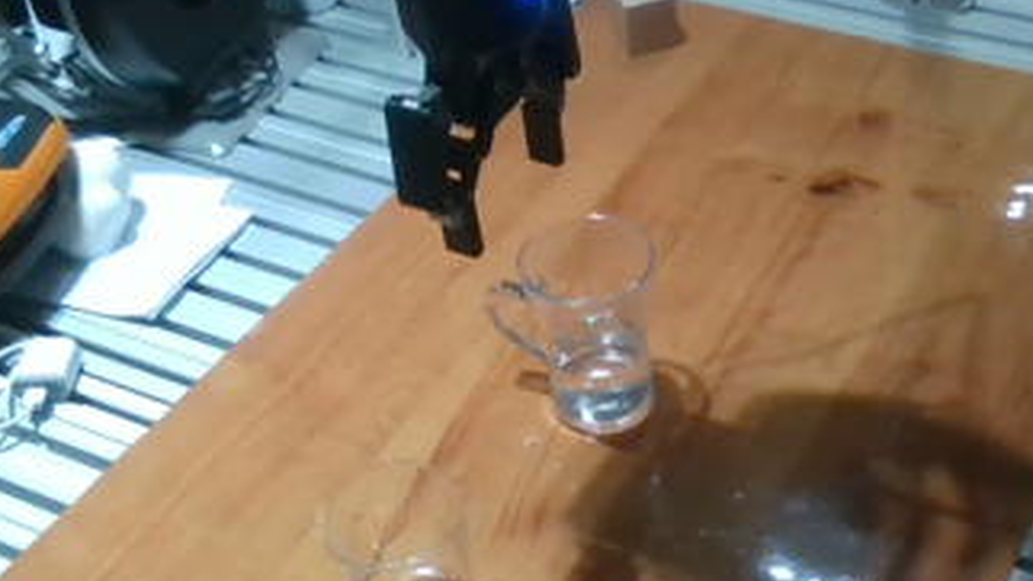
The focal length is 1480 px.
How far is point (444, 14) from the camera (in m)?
0.711
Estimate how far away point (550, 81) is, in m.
0.802
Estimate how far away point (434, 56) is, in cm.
73.1
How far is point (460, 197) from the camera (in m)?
0.766
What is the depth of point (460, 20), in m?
0.712
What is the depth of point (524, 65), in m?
0.769
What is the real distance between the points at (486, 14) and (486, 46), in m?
0.017
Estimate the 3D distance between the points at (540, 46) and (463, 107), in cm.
10.3
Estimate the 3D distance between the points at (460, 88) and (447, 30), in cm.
3.1
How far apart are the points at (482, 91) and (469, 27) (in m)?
0.045
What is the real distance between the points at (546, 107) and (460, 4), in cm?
13.1
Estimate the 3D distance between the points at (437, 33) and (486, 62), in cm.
3.6
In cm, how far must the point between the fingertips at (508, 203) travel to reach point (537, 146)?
4.5
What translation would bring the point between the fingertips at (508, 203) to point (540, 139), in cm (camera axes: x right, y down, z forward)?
1.7, -4.0, 1.5
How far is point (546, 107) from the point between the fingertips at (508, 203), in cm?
5.8
